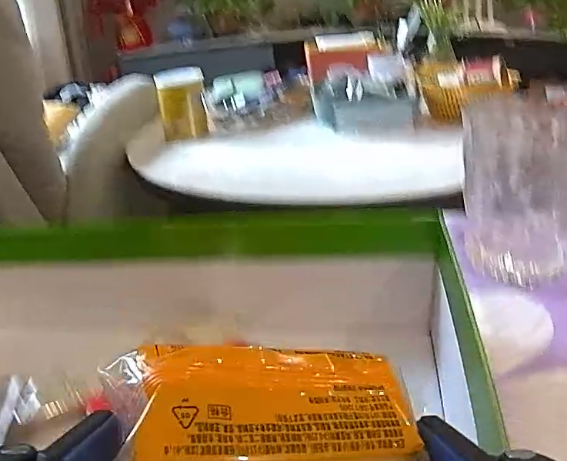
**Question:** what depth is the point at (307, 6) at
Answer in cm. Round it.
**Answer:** about 239 centimeters

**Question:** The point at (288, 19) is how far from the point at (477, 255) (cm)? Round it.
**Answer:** about 228 centimeters

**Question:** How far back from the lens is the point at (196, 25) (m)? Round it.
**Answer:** about 2.37 meters

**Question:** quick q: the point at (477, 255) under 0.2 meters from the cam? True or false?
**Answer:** false

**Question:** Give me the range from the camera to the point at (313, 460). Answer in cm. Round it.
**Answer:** about 11 centimeters

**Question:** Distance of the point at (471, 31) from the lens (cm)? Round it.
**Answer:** about 223 centimeters

